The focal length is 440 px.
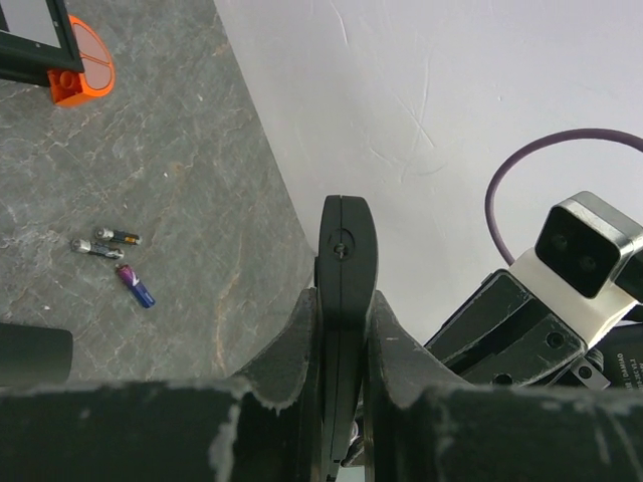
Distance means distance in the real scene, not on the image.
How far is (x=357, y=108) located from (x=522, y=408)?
2.305 feet

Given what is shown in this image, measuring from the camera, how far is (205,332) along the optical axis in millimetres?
468

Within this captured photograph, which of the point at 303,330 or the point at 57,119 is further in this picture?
the point at 57,119

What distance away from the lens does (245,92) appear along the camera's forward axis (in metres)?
0.676

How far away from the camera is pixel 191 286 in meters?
0.464

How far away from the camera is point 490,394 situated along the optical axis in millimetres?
33

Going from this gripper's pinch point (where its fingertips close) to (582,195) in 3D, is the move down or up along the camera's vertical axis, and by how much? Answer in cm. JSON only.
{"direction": "up", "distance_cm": 4.3}

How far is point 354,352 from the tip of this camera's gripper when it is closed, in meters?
0.041

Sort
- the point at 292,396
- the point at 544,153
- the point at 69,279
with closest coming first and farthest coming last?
the point at 292,396 < the point at 69,279 < the point at 544,153

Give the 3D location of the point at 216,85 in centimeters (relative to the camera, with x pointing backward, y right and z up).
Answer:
(-59.8, -14.1, 21.0)

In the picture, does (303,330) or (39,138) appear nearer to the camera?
(303,330)

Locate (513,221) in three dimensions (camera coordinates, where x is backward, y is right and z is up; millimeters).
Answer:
(-721, 330, 34)

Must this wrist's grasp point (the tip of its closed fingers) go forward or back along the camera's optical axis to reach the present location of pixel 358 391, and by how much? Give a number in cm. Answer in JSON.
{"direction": "back", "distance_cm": 3.5}

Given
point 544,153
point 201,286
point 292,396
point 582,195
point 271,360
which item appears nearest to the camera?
point 292,396

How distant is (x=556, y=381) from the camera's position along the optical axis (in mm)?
208

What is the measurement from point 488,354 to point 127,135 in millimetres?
377

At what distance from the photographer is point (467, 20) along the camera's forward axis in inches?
23.85

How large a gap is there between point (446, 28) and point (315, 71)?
0.675ft

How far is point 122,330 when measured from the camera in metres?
0.371

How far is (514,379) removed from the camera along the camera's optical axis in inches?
7.73

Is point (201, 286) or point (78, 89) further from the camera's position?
point (201, 286)

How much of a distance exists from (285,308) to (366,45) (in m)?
0.414

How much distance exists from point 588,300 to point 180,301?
0.362m

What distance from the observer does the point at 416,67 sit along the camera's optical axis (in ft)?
2.133

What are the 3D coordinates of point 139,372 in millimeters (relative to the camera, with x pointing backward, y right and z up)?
(-378, -154, -111)

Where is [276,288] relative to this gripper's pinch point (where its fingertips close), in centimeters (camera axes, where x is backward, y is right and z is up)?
(-48.7, -7.2, -5.0)

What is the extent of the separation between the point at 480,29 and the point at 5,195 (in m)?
0.601
